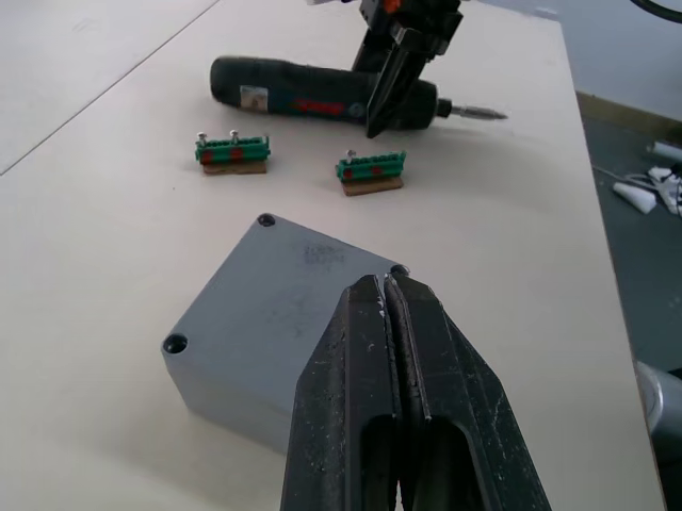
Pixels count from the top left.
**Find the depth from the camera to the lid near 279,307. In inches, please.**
Roughly 5.8 inches.

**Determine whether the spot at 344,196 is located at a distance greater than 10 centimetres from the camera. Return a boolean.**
True

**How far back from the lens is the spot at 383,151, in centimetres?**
Roughly 29.7 centimetres.

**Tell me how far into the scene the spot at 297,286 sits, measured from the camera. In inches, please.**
Roughly 6.1 inches.

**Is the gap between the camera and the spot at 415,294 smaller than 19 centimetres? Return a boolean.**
True

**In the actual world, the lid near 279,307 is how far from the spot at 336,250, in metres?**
Roughly 0.035 metres.

